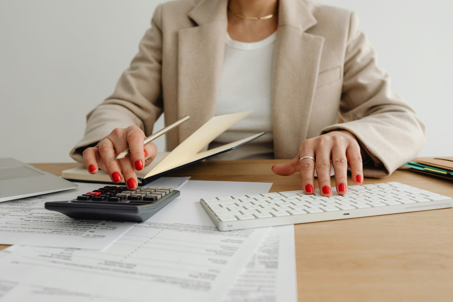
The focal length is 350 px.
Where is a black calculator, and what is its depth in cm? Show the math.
Position in the image: (116, 203)
Opposite edges: (44, 207), (179, 195)
Apparent size = √((179 − 44)² + (207 − 195)²) = 136 px
Real size ≈ 12.7 cm
Depth = focal length × real size ÷ apparent size = 350 × 12.7 ÷ 136 = 32.7 cm
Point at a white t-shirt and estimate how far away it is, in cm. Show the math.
Position in the image: (247, 97)
Opposite edges: (245, 158), (249, 43)
Apparent size = √((249 − 245)² + (158 − 43)²) = 115 px
Real size ≈ 25.3 cm
Depth = focal length × real size ÷ apparent size = 350 × 25.3 ÷ 115 = 77.0 cm
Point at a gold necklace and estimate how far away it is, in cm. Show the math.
Position in the image: (253, 17)
Opposite edges: (228, 10), (276, 14)
Apparent size = √((276 − 228)² + (14 − 10)²) = 48 px
Real size ≈ 10.8 cm
Depth = focal length × real size ÷ apparent size = 350 × 10.8 ÷ 48 = 78.8 cm
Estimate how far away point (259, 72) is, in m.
0.771
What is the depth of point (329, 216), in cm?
33.4
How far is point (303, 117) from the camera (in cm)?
71.9
